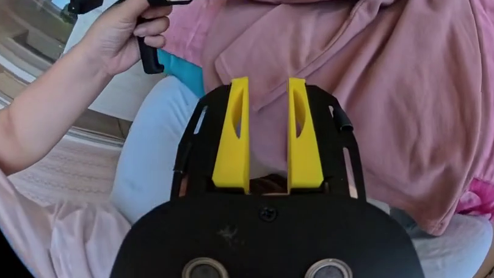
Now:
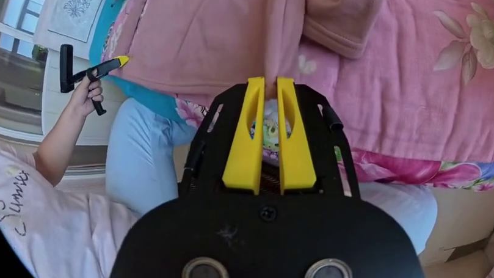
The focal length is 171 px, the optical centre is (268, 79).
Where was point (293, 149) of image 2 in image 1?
moved
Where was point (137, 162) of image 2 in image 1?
[167, 154]
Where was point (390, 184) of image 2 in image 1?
[469, 215]
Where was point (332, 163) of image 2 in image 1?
on the gripper
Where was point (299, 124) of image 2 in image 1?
moved
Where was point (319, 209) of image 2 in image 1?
on the gripper
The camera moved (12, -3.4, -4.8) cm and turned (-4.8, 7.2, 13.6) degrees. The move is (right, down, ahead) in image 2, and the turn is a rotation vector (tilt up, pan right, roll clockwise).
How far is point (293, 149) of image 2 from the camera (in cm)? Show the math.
In image 1: it moved, so can't triangulate
Depth ≈ 7.0 cm
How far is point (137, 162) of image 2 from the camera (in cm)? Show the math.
In image 1: (167, 154)
Lens distortion: too large to triangulate
Depth ≈ 29.6 cm
